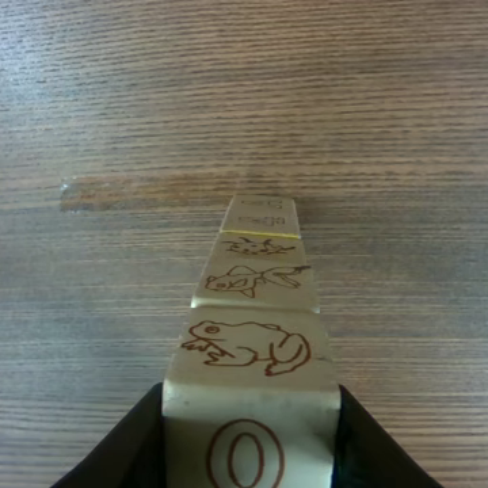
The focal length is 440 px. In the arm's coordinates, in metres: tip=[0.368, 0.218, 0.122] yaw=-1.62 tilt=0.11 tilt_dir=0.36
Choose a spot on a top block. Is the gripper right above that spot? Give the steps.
Top block: pixel (259, 214)
Where the gripper would land: (249, 404)
Offset right in the image ≈ -0.001 m
Offset up in the image ≈ 0.016 m
Image right, in the arm's axes = (cos(yaw), sin(yaw)) = (cos(-1.62), sin(-1.62)) = (-0.049, -0.999)
Image up, in the arm's axes = (-sin(yaw), cos(yaw)) = (0.999, -0.049)
Move = offset right × image right + offset up × image up = -0.001 × (-0.049, -0.999) + 0.016 × (0.999, -0.049) = (0.016, 0.000) m
New position = tip + move = (0.368, 0.218) + (0.016, 0.000) = (0.384, 0.218) m
Length of the move = √(0.016² + 0.000²) = 0.016 m
Lined up (within 0.02 m)? 0.016 < 0.02, so yes
